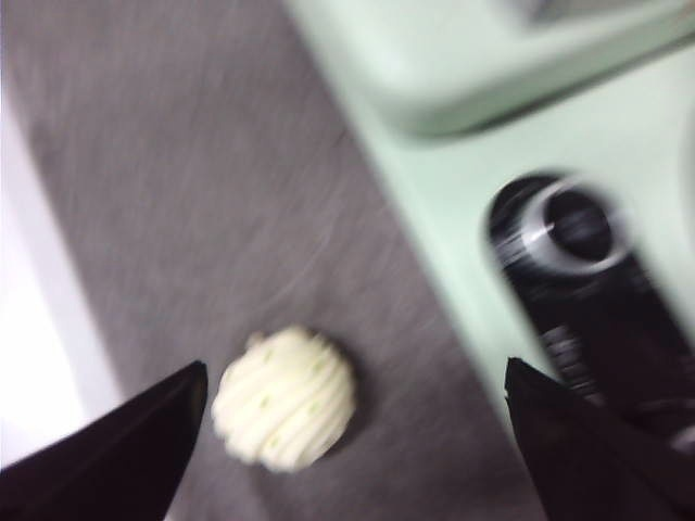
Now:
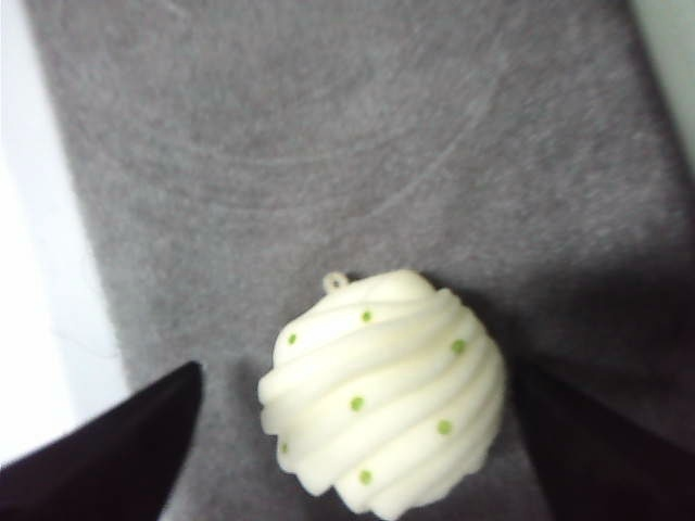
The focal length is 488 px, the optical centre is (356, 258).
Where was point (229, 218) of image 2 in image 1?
[188, 310]
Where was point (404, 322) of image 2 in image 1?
[289, 356]
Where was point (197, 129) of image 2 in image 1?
[164, 260]
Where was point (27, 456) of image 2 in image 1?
on the gripper
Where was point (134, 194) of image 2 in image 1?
[127, 303]
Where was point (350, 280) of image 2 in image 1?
[264, 335]
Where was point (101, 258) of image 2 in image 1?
[108, 345]
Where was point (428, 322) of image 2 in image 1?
[302, 354]
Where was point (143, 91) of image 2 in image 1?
[130, 241]
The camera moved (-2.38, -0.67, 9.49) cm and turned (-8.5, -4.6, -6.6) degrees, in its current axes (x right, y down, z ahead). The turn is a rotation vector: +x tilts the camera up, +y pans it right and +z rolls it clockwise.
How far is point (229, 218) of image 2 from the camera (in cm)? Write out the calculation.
Match in image 1: (188, 310)
Lens distortion: small
Corrected for the turn = (188, 310) rotated by (8.5, 4.6, 6.6) degrees = (230, 220)
Shift in y = 220 - 218 = 2 px, too small to triangulate
Depth by eye ≈ 13.5 cm
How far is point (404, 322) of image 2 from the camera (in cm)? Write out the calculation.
Match in image 1: (289, 356)
Lens distortion: small
Corrected for the turn = (289, 356) rotated by (8.5, 4.6, 6.6) degrees = (323, 276)
Shift in x = 323 - 404 = -81 px
Pixels from centre = 323 - 356 = -33 px
Depth = (focal length × move right - pixels from centre × move ahead) / shift = (488 × (-2.38) - (-33) × 9.49) / (-81) = (-1161.44 - (-313.17)) / (-81) = -848.27 / (-81) = 10.5 cm
